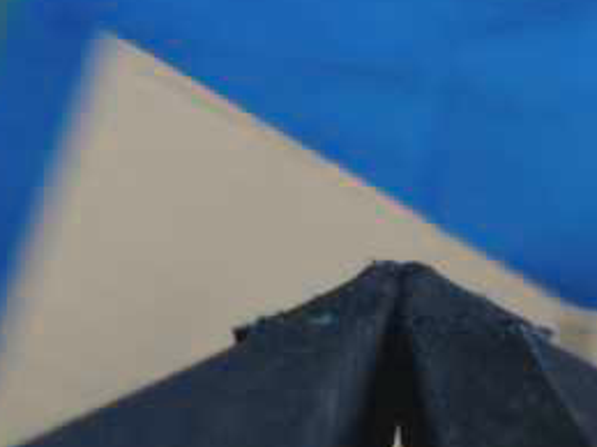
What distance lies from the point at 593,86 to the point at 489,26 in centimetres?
4.1

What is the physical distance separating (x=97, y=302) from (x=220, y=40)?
254 mm

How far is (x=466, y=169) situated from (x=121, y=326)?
0.219 meters

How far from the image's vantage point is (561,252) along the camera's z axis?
0.428m

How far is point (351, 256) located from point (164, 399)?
209 mm

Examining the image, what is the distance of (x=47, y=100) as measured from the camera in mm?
491

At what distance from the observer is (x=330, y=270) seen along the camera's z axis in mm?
300

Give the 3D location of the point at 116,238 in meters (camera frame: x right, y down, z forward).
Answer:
(-0.031, 0.003, 0.253)

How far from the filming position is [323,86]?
47.3 centimetres

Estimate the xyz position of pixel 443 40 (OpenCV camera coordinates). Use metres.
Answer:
(0.047, -0.059, 0.474)

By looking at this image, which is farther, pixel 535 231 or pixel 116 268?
pixel 535 231

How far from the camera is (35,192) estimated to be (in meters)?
0.471

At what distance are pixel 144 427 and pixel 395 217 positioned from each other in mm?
234

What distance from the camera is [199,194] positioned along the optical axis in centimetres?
27.4

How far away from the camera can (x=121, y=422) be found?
0.093 metres

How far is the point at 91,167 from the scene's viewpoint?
0.253 meters

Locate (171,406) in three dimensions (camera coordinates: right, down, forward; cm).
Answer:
(-0.8, 1.2, 9.8)

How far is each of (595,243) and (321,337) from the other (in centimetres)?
32.2

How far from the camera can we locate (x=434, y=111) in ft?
1.512
